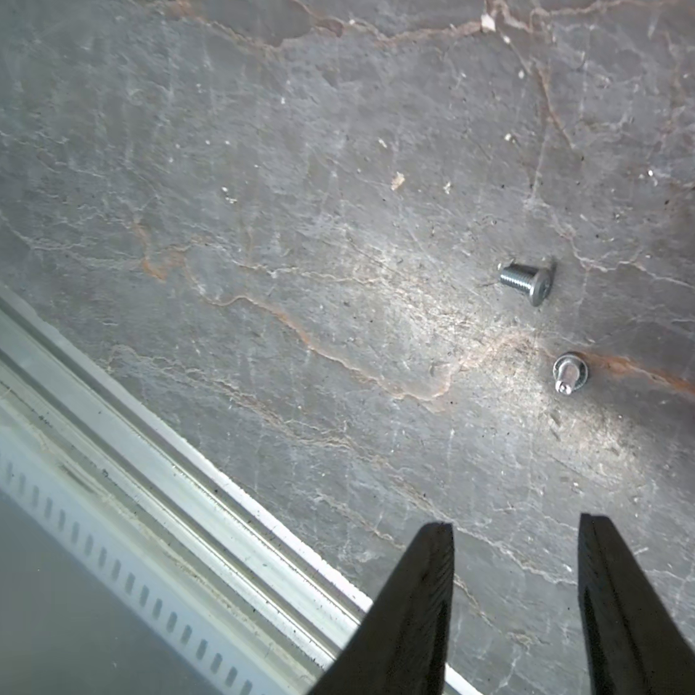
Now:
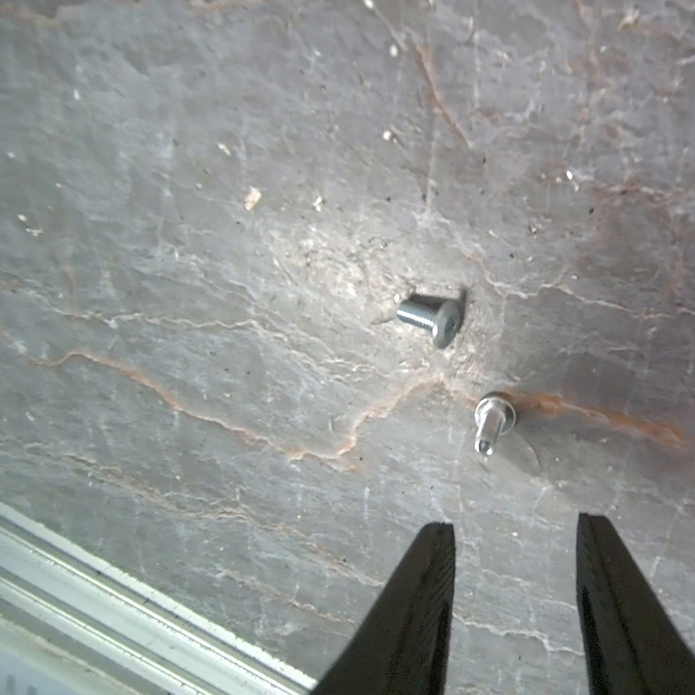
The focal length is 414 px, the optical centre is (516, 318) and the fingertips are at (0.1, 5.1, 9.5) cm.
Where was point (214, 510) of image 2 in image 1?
[324, 439]
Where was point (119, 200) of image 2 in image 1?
[297, 179]
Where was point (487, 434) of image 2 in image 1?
[561, 389]
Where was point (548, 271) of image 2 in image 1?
[626, 250]
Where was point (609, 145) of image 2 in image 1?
[685, 150]
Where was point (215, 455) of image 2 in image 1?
[333, 390]
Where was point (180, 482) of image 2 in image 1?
[301, 411]
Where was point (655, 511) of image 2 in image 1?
out of view
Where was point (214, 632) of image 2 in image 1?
[302, 554]
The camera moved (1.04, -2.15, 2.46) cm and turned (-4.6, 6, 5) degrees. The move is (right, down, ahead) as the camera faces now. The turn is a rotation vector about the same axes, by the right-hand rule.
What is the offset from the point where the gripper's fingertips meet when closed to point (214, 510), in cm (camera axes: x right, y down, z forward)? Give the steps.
In image 1: (324, 439)
Lens distortion: small
Without the rotation = (324, 439) rotated by (4.6, -6, -5) degrees = (284, 428)
Disparity in y = 428 - 510 = -82 px
Pixels from centre = 428 - 318 = 110 px
Depth = (focal length * move down - pixels from centre * move ahead) / disparity = (414 * (-2.15) - 110 * 2.46) / (-82) = (-890.1 - 270.6) / (-82) = -1160.7 / (-82) = 14.2 cm
Right of the camera: about -10.4 cm
Down from the camera: about 6.1 cm
Offset = (right, down, depth) - fingertips = (-10.4, 6.1, 14.2) - (0.1, 5.1, 9.5) = (-10.5, 1.0, 4.7) cm
Is that point where the fingertips would close? no
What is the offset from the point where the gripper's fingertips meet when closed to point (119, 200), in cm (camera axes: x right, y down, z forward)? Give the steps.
In image 1: (297, 179)
Lens distortion: small
Without the rotation = (297, 179) rotated by (4.6, -6, -5) degrees = (216, 154)
Disparity in x = 216 - 119 = 97 px
Pixels from centre = 216 - 516 = -300 px
Depth = (focal length * move right - pixels from centre * move ahead) / disparity = (414 * 1.04 - (-300) * 2.46) / 97 = (430.56 - (-738)) / 97 = 1168.56 / 97 = 12.0 cm
Right of the camera: about -11.5 cm
Down from the camera: about -3.2 cm
Offset = (right, down, depth) - fingertips = (-11.5, -3.2, 12.0) - (0.1, 5.1, 9.5) = (-11.6, -8.3, 2.5) cm
Is that point where the fingertips would close? no
